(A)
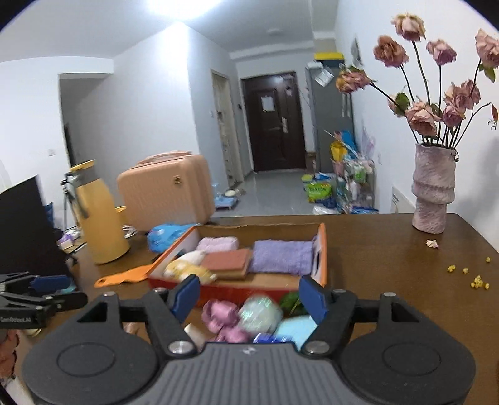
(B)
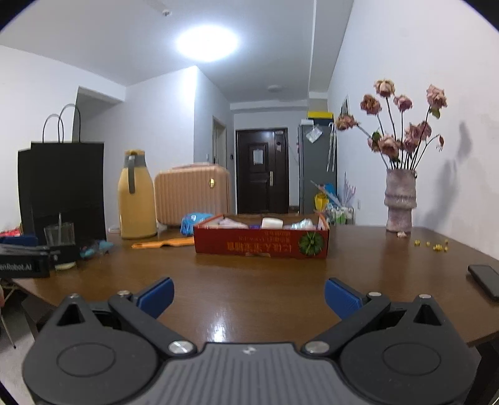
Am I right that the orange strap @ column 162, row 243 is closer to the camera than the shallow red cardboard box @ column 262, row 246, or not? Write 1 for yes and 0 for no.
0
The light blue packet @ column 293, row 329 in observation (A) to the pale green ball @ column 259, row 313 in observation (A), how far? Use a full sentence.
Taking depth into account, the light blue packet @ column 293, row 329 in observation (A) and the pale green ball @ column 259, row 313 in observation (A) are 5 centimeters apart.
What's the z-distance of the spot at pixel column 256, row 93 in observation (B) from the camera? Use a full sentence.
The camera is separated from the spot at pixel column 256, row 93 in observation (B) by 401 centimeters.
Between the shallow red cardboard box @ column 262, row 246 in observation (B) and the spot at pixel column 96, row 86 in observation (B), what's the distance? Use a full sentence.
Between the shallow red cardboard box @ column 262, row 246 in observation (B) and the spot at pixel column 96, row 86 in observation (B), the distance is 361 centimeters.
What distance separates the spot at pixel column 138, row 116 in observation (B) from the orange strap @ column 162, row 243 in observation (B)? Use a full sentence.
The distance separating the spot at pixel column 138, row 116 in observation (B) and the orange strap @ column 162, row 243 in observation (B) is roughly 330 centimeters.
